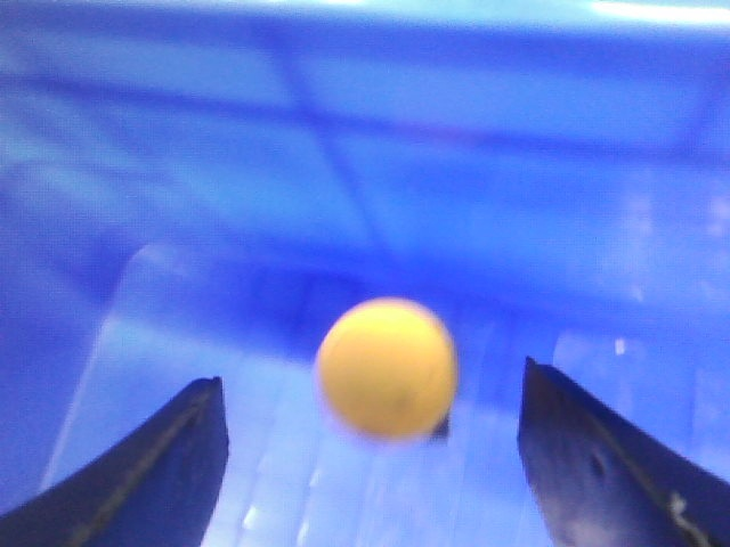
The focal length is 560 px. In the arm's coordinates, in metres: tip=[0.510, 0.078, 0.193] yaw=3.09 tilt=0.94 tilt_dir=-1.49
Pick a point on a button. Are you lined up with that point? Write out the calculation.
Button: at (388, 367)
Spot straight below the gripper: (388, 438)
Error right in the image ≈ 0.001 m
Error up in the image ≈ 0.016 m
Image right, in the arm's axes = (cos(yaw), sin(yaw)) = (cos(3.09), sin(3.09)) = (-0.999, 0.052)
Image up, in the arm's axes = (-sin(yaw), cos(yaw)) = (-0.052, -0.999)
Move = error right × image right + error up × image up = 0.001 × (-0.999, 0.052) + 0.016 × (-0.052, -0.999) = (-0.002, -0.016) m
Target = tip + move = (0.510, 0.078) + (-0.002, -0.016) = (0.508, 0.062) m
Distance to move = √((-0.002)² + (-0.016)²) = 0.016 m
Lined up (within 0.02 m)? 0.016 < 0.02, so yes
